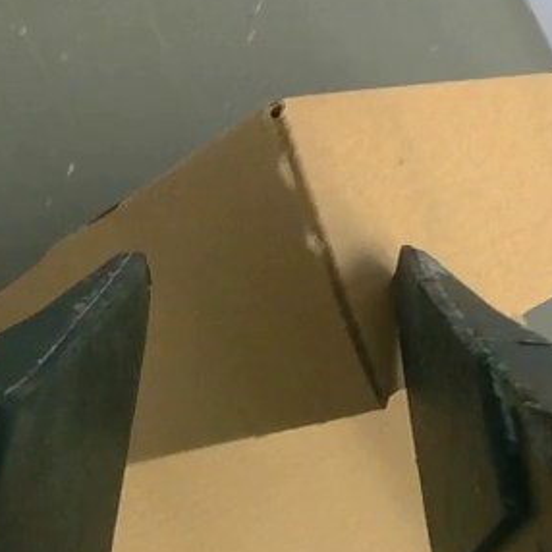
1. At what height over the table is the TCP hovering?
16.6 cm
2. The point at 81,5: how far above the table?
0.0 cm
